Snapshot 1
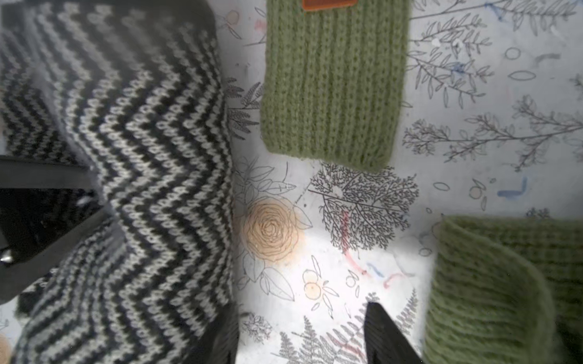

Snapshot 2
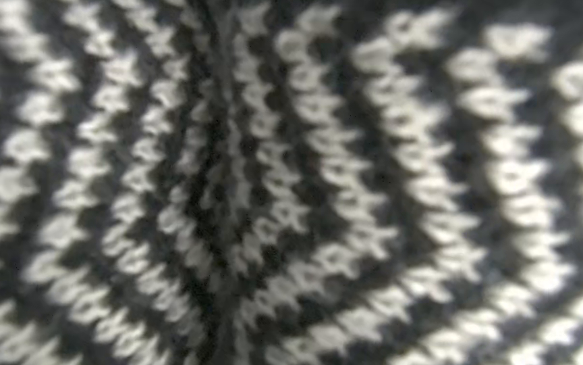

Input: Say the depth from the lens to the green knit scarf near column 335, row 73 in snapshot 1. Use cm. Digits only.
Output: 14.9
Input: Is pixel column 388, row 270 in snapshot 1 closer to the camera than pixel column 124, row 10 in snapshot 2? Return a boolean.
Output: false
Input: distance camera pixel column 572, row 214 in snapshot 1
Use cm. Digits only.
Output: 12.6
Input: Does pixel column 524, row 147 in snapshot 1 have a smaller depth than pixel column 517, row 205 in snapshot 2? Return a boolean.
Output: false
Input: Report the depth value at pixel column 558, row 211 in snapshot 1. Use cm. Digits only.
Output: 12.7
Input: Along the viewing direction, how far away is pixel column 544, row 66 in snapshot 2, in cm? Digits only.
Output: 5.2
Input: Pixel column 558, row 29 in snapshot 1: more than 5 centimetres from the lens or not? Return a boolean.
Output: true
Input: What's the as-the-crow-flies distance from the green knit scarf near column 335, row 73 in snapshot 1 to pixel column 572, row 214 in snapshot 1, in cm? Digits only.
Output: 13.6
